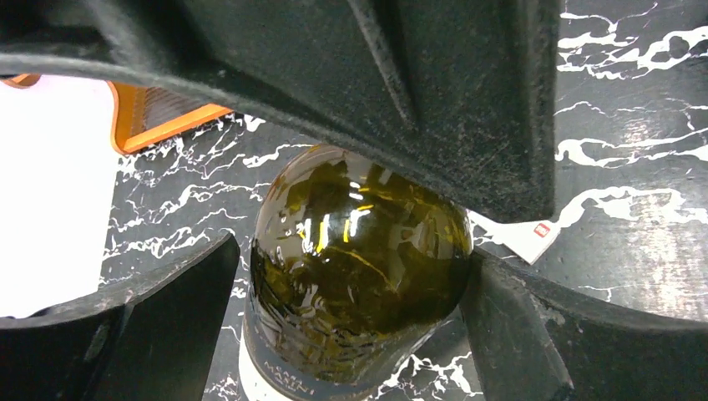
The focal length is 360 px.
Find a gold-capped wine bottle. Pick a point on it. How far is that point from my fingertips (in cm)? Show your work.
Where the fingertips would meet: at (341, 247), depth ≈ 14.9 cm
Gold-capped wine bottle: at (362, 244), depth ≈ 9.8 cm
Ahead = object depth - fingertip depth = 9.8 - 14.9 = -5.1 cm
Right of the fingertips ≈ 0.7 cm
Down from the fingertips ≈ -0.7 cm
Total distance = √(ahead² + right² + down²) = √((-5.1)² + 0.7² + (-0.7)²) = 5.2 cm
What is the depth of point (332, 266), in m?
0.10
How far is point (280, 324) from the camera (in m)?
0.11
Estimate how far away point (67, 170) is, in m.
0.53
